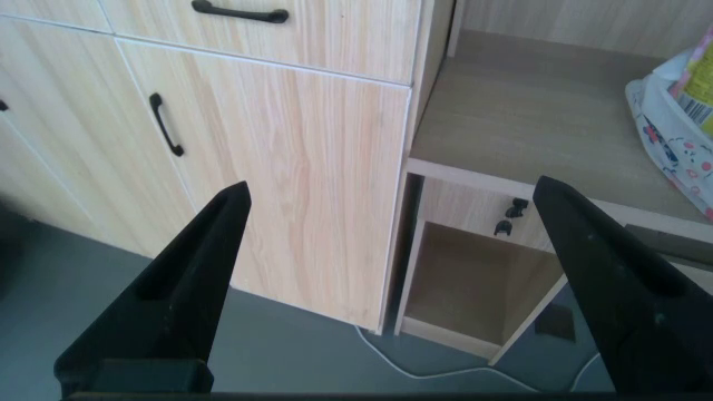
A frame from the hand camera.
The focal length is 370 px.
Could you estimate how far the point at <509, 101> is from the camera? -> Approx. 59.9 cm.
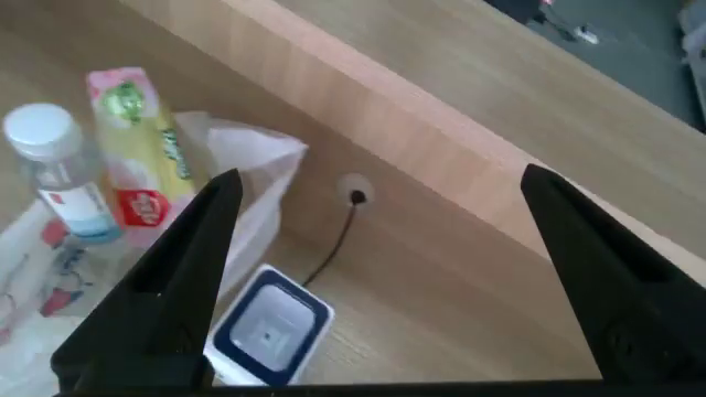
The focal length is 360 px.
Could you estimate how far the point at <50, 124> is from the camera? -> Approx. 26.1 cm.
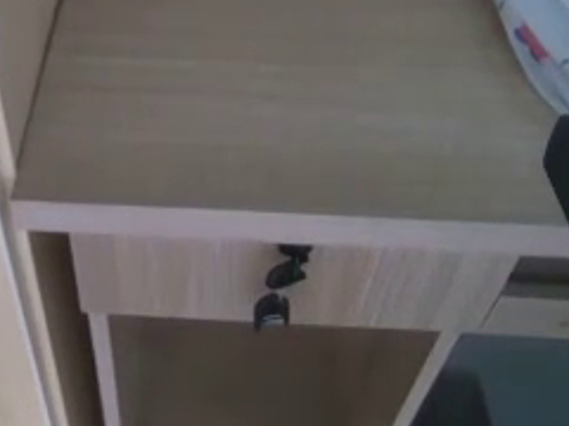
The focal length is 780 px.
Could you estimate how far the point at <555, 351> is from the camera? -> Approx. 123.7 cm.
